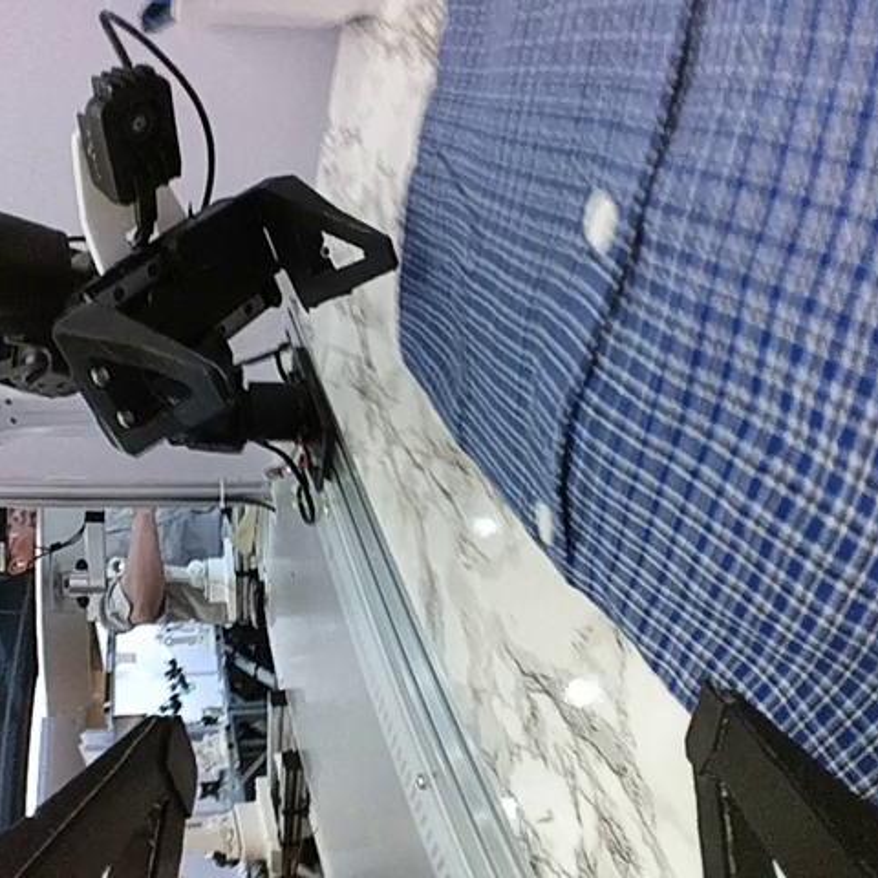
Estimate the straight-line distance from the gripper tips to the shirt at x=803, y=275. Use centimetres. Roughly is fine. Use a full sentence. The Euclidean distance from the gripper fingertips to the shirt at x=803, y=275 is 10cm.
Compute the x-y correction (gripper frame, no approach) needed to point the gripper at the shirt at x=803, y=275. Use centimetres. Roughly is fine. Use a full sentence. The sideways and vertical offset from the gripper's axis to the shirt at x=803, y=275 is 7cm to the right and 7cm up.
